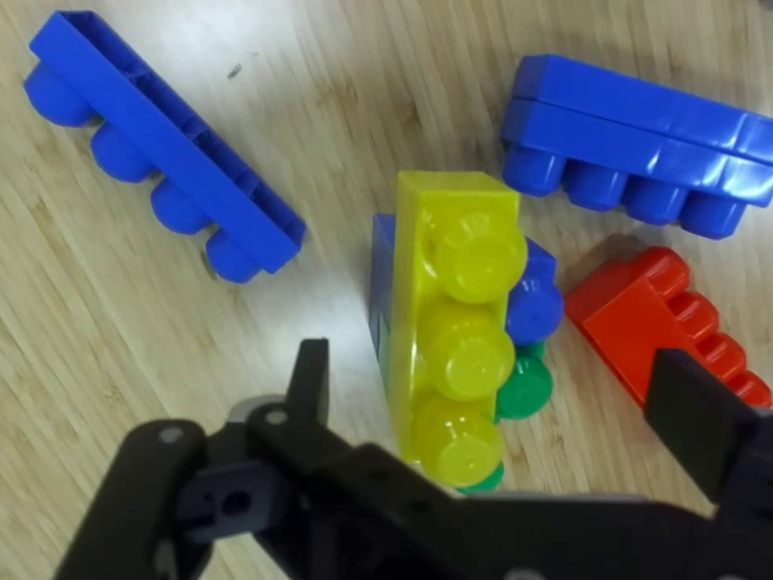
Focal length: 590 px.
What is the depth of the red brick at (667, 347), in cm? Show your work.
Actual size ≈ 6.0 cm
Endpoints: (618, 381), (718, 313)
Size in pixels = √((718 - 618)² + (381 - 313)²) = 121 px
Distance from the camera = focal length · actual size / size in pixels = 590 · 6.0 / 121 = 29.3 cm
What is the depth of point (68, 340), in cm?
28.8
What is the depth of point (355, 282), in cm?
29.4
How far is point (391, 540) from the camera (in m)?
0.080
